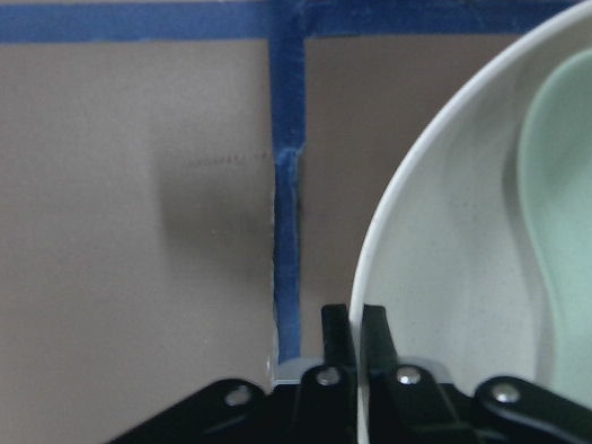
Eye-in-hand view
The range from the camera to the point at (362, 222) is 0.17 meters.
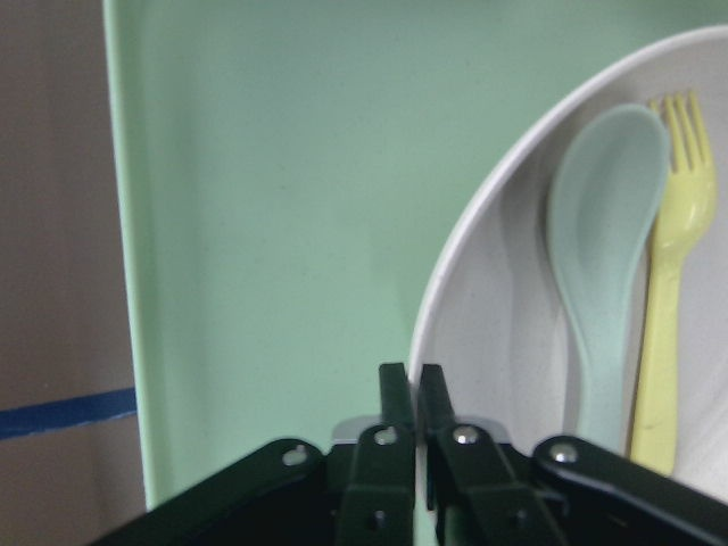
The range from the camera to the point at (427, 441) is 0.12 meters.
